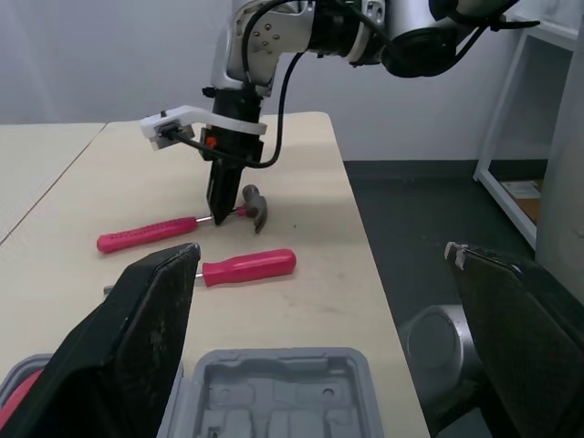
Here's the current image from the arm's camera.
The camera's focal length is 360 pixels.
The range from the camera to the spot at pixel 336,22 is 307 millimetres.
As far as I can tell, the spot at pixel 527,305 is 69 millimetres from the camera.
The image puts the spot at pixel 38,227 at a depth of 397 millimetres.
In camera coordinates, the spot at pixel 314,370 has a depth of 248 millimetres.
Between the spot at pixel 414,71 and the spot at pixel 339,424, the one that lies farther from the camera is the spot at pixel 414,71.
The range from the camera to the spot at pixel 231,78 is 328 millimetres.
